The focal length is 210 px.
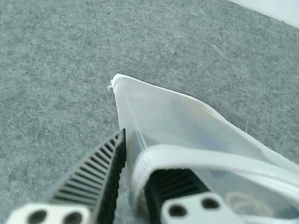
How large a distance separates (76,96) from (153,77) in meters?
0.111

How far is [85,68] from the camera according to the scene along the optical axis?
29.8 centimetres

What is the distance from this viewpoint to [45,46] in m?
0.299

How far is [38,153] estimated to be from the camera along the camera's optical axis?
9.83 inches

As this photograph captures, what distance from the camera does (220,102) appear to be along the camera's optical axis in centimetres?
31.6

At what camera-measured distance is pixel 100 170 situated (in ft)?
0.323

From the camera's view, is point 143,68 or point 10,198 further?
point 143,68

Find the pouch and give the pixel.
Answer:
(177, 121)

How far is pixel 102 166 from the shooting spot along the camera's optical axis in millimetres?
102

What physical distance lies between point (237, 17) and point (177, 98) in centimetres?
21.2

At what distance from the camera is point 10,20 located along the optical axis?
305 millimetres

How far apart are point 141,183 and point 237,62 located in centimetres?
31.6

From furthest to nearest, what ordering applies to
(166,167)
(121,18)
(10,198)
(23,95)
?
(121,18), (23,95), (10,198), (166,167)

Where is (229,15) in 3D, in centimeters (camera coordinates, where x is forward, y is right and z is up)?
(38.3, 14.6, 17.7)

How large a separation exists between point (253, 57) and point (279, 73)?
0.051m

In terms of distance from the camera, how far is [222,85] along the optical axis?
0.327 m

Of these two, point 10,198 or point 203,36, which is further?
point 203,36

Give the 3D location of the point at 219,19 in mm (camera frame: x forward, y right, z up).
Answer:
(375, 124, 166)
